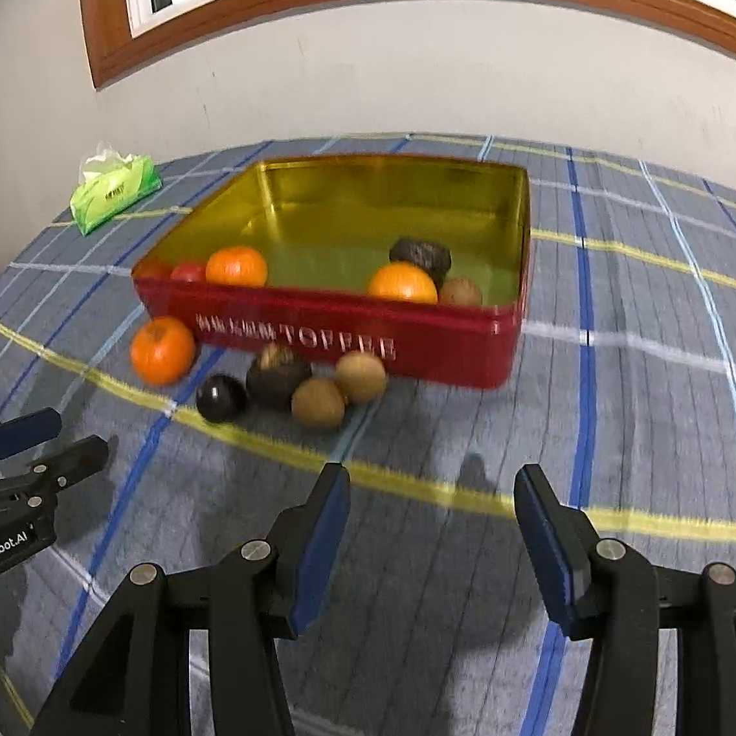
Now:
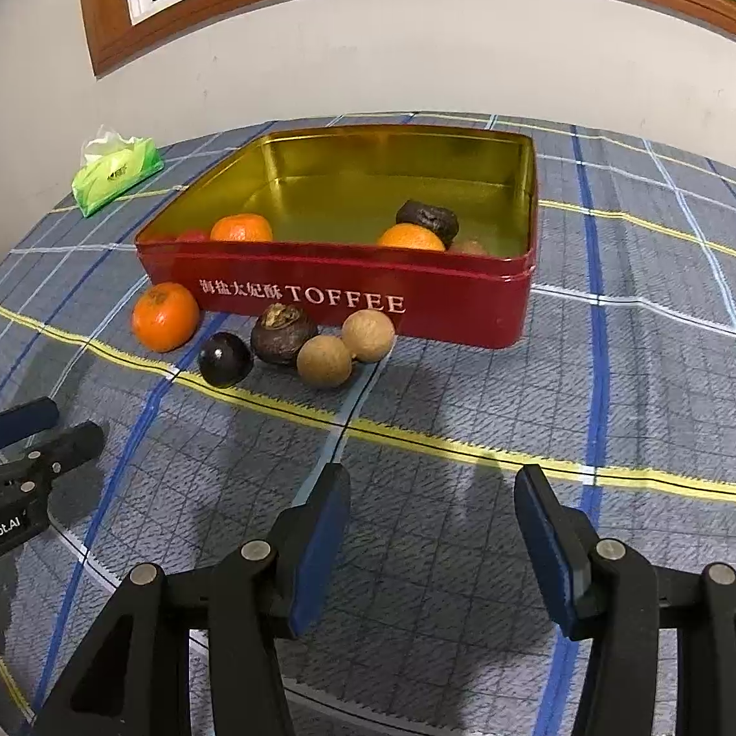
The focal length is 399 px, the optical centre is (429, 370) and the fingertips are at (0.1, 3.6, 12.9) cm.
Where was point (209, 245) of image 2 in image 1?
[204, 284]
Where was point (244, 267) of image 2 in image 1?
[239, 307]
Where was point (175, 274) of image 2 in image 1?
[172, 309]
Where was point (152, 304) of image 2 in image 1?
[150, 340]
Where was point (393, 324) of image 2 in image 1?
[385, 368]
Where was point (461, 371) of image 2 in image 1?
[450, 414]
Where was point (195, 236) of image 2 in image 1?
[191, 270]
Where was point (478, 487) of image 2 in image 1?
[465, 529]
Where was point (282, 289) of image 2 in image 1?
[276, 328]
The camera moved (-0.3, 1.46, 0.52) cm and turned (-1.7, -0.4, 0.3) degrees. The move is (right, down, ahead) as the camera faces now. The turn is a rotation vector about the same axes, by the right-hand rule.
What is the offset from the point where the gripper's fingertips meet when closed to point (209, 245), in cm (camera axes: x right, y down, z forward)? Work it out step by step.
Same point in image 1: (204, 284)
Lens distortion: too large to triangulate
Depth by eye ≈ 17.3 cm
Right of the camera ≈ -11.2 cm
Down from the camera ≈ -6.4 cm
From the fingertips = (right, down, depth) - fingertips = (-11.2, -6.4, 17.3) - (0.1, 3.6, 12.9) = (-11.3, -10.0, 4.4) cm
If I closed now, would that point be between the fingertips? no
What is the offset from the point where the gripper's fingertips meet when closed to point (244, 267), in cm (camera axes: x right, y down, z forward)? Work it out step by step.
Same point in image 1: (239, 307)
Lens distortion: too large to triangulate
Depth by eye ≈ 17.9 cm
Right of the camera ≈ -9.2 cm
Down from the camera ≈ -5.1 cm
From the fingertips = (right, down, depth) - fingertips = (-9.2, -5.1, 17.9) - (0.1, 3.6, 12.9) = (-9.3, -8.7, 5.0) cm
If I closed now, would that point be between the fingertips? no
